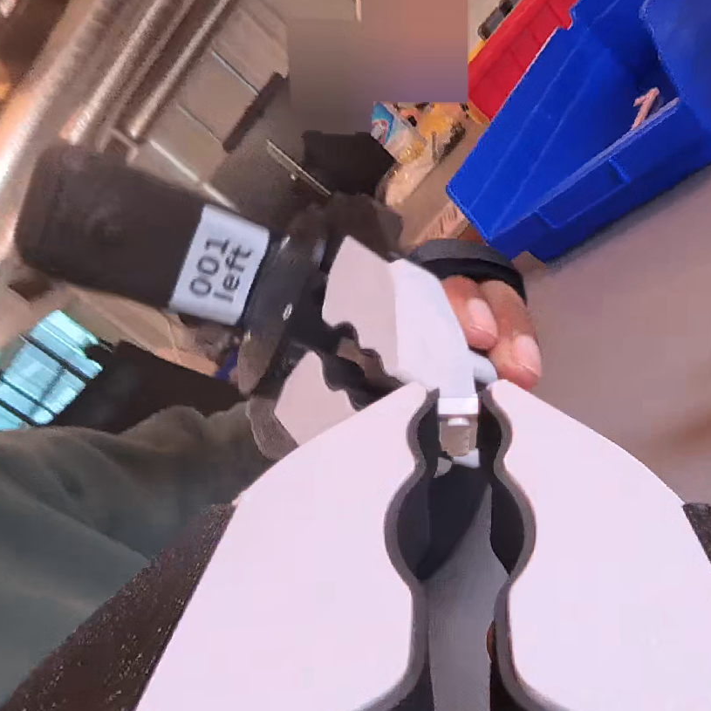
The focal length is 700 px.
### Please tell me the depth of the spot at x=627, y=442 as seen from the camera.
I'd say 30.2 centimeters.

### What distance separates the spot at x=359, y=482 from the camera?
9.9 centimeters from the camera.

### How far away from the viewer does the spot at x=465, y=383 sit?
It's roughly 16.4 centimeters from the lens.

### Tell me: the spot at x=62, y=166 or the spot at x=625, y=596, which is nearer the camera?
It looks like the spot at x=625, y=596 is nearer.

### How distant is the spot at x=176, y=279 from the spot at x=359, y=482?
I'd say 19.1 centimeters.

